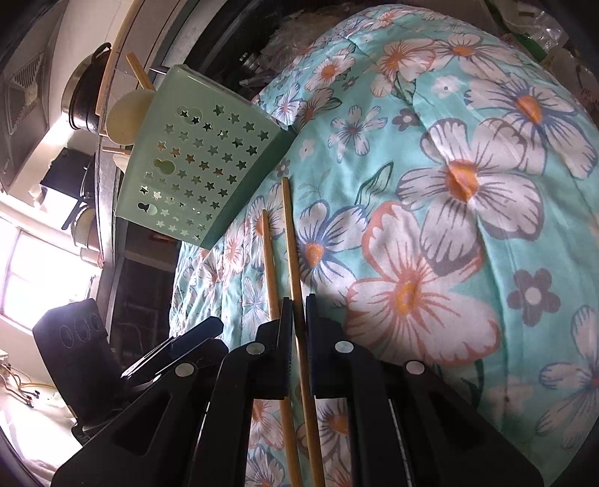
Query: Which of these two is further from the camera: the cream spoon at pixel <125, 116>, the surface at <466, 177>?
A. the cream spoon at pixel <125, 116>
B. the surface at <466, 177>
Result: A
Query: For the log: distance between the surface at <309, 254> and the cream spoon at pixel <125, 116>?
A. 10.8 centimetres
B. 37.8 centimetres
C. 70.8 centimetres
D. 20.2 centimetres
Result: D
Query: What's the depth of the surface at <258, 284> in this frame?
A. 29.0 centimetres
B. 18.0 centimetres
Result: B
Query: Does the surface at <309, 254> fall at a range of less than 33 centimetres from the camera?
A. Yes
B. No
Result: A
